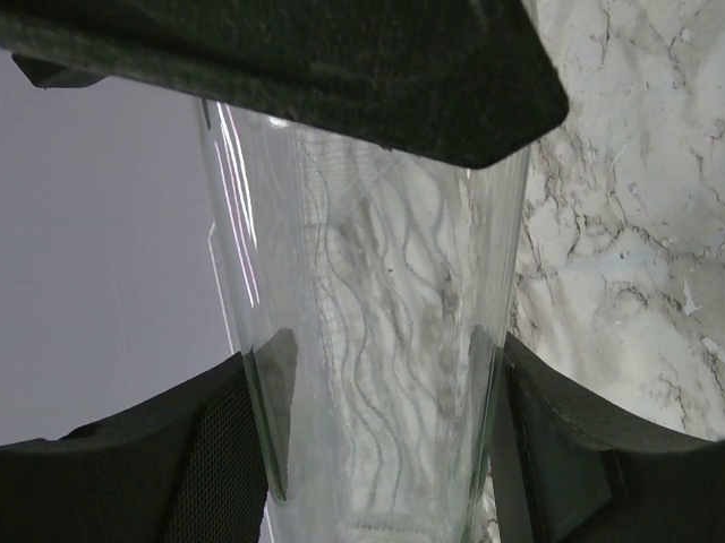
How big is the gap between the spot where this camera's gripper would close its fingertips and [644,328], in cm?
18.7

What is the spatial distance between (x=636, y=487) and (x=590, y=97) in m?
0.28

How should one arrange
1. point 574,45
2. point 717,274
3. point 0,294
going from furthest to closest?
point 0,294
point 574,45
point 717,274

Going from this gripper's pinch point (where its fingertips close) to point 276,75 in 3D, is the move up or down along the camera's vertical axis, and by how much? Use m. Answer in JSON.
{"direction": "up", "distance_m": 0.041}

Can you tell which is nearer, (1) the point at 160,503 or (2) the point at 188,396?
(1) the point at 160,503

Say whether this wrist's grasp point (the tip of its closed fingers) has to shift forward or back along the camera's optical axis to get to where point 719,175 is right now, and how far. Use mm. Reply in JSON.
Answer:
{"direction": "forward", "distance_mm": 67}

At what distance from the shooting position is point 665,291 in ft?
0.81

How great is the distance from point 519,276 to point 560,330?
4.9cm

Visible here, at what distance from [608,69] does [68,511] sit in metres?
0.30

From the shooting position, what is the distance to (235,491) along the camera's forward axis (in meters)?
0.10

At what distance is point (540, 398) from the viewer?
8.7 centimetres

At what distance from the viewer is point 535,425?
8.2 centimetres

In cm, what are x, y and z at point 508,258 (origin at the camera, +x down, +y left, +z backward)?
(-0.9, -10.4, -34.2)

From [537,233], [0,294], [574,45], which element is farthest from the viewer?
[0,294]

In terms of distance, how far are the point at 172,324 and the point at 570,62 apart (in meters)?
0.56

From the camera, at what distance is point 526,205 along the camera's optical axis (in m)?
0.33

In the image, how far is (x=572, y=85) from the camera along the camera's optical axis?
282mm

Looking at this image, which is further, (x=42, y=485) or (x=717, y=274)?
(x=717, y=274)

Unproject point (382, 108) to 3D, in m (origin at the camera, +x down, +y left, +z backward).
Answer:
(-0.018, -0.002, -0.054)

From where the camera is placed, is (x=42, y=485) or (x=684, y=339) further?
(x=684, y=339)

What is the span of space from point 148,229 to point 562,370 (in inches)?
21.80

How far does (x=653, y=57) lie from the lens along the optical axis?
0.24 meters

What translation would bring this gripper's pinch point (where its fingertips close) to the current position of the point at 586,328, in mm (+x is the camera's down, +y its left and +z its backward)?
(15, -133, -145)

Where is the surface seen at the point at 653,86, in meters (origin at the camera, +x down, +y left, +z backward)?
(-0.096, -0.150, -0.239)

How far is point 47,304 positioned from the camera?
60.7cm

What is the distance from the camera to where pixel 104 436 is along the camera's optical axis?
0.07 metres

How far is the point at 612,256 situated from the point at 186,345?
0.55 metres
